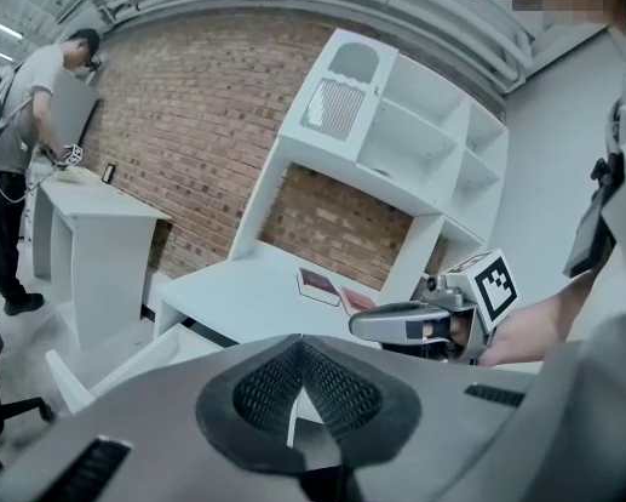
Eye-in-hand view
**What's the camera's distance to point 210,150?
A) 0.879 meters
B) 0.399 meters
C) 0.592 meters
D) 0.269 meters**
A)

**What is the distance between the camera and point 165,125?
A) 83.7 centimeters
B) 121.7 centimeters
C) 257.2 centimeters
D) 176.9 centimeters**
A)

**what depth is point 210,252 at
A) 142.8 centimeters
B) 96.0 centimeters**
B)

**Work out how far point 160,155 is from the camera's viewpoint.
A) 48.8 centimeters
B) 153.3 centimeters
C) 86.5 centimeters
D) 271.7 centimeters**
C)

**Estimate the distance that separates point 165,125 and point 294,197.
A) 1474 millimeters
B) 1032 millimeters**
B)

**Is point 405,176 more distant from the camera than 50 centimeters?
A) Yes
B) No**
A)

